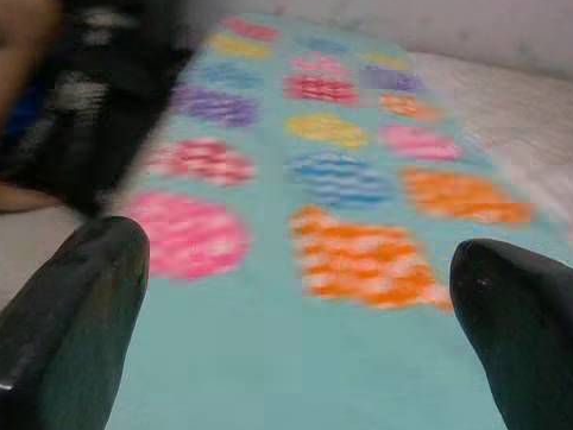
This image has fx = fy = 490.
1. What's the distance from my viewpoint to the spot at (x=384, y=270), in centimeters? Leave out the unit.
42.9
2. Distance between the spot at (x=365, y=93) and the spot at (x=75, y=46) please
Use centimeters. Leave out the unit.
61.8
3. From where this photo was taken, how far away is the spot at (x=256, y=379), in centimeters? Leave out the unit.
30.0
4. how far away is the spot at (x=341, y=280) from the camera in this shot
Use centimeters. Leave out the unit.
40.3
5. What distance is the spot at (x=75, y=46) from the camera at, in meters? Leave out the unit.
1.008
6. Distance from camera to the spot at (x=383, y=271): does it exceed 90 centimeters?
no
